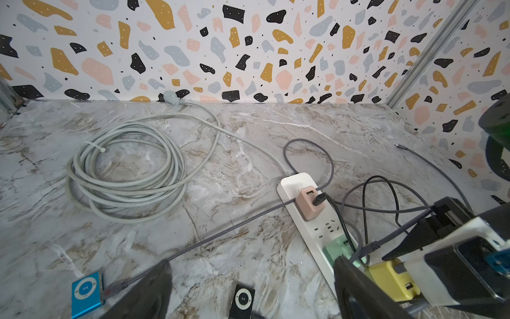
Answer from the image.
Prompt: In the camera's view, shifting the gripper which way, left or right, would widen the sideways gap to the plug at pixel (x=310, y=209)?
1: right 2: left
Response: 2: left

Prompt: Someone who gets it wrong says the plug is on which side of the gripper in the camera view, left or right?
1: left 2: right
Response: 1: left

